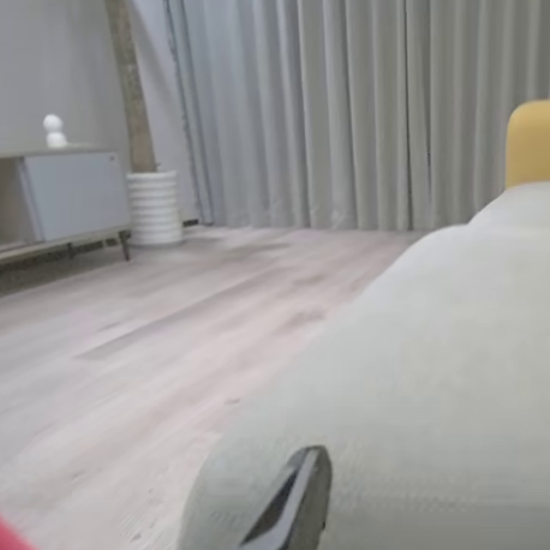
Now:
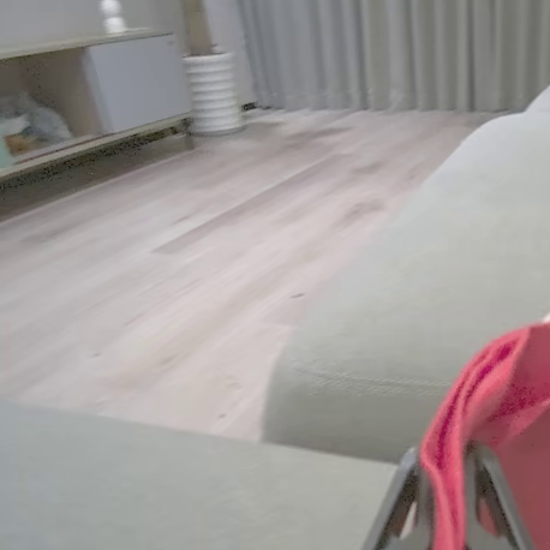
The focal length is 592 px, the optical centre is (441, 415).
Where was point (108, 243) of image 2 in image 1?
[26, 348]
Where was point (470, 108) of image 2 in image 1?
[408, 229]
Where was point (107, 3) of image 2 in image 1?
[50, 119]
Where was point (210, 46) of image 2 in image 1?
[154, 164]
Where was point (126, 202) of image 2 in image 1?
[52, 308]
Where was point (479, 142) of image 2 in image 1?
[423, 250]
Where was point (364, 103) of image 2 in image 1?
[306, 223]
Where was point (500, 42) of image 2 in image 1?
[436, 171]
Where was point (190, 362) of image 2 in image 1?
[105, 475]
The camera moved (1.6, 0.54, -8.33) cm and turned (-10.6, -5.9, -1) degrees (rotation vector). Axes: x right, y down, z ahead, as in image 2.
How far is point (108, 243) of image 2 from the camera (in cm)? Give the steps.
Same point in image 1: (26, 348)
Lens distortion: small
Without the rotation = (26, 348) rotated by (10.6, 5.9, 1) degrees = (100, 235)
Disparity in x = 100 - 108 = -8 px, too small to triangulate
Estimated depth: about 178.4 cm
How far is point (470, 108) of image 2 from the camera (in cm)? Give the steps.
Same point in image 1: (408, 229)
Lens distortion: small
Without the rotation = (408, 229) rotated by (10.6, 5.9, 1) degrees = (474, 100)
Disparity in y = 100 - 108 = -8 px, too small to triangulate
Estimated depth: about 335.2 cm
